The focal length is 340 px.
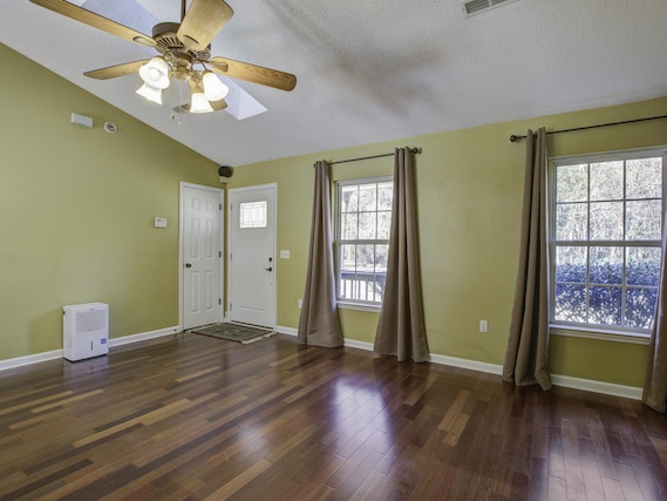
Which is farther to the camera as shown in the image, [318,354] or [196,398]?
[318,354]

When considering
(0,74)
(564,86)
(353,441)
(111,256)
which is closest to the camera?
(353,441)

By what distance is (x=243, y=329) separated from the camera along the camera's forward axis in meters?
5.12

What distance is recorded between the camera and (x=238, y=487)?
5.90ft

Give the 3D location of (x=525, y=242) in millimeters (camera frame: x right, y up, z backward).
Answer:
(1765, 75, -3052)

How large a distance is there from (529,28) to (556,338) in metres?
2.56

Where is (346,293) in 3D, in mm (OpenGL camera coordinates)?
(175, -568, -4461)

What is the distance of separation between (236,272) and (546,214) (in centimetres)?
434

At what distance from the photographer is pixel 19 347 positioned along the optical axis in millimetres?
3617

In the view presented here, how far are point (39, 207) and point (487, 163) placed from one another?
4.70m

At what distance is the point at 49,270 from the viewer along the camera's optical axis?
383 cm

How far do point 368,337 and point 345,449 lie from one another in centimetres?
211

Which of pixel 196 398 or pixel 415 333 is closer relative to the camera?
pixel 196 398

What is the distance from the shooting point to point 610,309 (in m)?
2.93

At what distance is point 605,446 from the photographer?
2.12 m

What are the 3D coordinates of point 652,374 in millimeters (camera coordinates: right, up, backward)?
(2512, -979, -2577)

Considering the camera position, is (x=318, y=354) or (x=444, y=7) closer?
(x=444, y=7)

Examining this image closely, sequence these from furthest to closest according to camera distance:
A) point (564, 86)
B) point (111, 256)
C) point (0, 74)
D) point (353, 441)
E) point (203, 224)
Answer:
point (203, 224)
point (111, 256)
point (0, 74)
point (564, 86)
point (353, 441)

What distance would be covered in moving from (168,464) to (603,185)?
3940 millimetres

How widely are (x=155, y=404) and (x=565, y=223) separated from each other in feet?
12.7

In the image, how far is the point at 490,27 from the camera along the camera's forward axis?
238cm

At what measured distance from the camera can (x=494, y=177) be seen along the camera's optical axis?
3.36 metres

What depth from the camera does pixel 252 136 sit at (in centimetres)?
452
